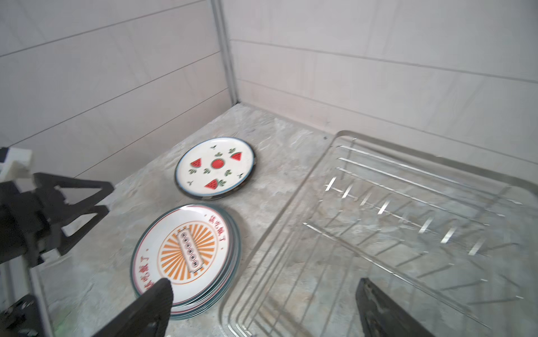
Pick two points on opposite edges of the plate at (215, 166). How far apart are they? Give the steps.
Actual span ≈ 21.3 cm
Edge pixels: (176, 185), (253, 152)
Apparent span = sqrt((253 - 176)^2 + (185 - 152)^2) = 84 px
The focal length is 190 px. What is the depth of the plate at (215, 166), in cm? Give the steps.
Depth = focal length * actual span / apparent span = 190 * 21.3 / 84 = 48.2 cm
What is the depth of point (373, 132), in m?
0.521
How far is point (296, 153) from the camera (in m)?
0.543
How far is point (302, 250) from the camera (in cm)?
36.8
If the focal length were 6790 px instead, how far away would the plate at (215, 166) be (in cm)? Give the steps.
Depth = focal length * actual span / apparent span = 6790 * 21.3 / 84 = 1721.8 cm
